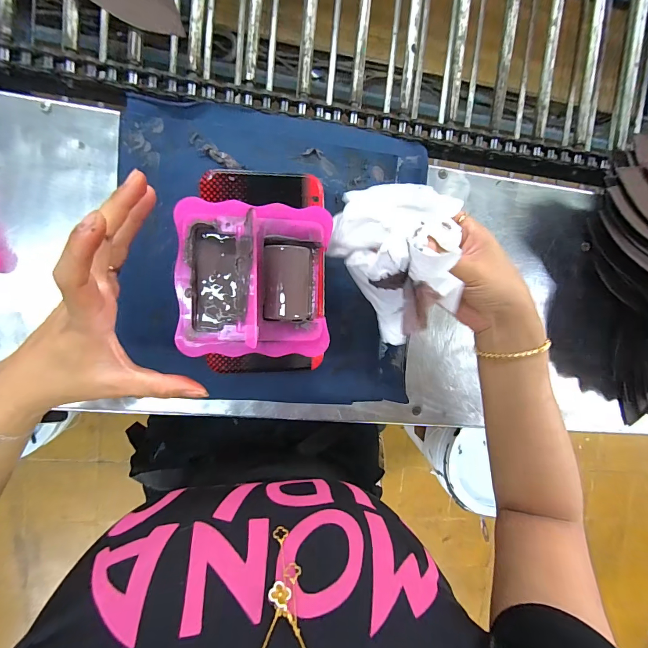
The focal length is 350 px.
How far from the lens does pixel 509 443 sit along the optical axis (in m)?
0.33

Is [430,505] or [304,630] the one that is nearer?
[304,630]

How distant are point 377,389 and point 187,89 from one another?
1.239ft

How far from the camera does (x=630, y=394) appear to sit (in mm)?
419

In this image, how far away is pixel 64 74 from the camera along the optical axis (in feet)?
1.14

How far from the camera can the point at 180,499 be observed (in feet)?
0.81

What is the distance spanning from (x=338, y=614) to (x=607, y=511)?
1.91 meters

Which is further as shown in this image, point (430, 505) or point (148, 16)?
point (430, 505)

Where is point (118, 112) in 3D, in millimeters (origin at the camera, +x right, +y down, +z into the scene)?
(-191, -198, 329)

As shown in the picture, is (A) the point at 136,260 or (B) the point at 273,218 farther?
(A) the point at 136,260

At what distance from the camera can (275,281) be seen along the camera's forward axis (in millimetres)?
244

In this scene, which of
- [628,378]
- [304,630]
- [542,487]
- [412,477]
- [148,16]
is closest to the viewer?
[304,630]

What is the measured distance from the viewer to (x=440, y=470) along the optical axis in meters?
0.89

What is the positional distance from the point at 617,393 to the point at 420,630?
406 mm

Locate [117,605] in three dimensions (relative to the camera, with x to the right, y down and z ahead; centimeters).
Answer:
(-10.9, 14.9, 18.7)

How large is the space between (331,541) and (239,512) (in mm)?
64

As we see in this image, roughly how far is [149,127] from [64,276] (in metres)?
0.23

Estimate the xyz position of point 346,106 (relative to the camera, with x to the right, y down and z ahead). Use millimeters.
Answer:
(26, -243, 386)

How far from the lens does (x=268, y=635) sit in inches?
6.94

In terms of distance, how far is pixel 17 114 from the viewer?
327mm

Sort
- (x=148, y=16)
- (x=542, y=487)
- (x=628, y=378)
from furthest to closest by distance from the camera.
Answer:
1. (x=628, y=378)
2. (x=148, y=16)
3. (x=542, y=487)

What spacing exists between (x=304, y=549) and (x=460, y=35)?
52.8cm

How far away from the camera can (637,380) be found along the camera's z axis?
402 mm
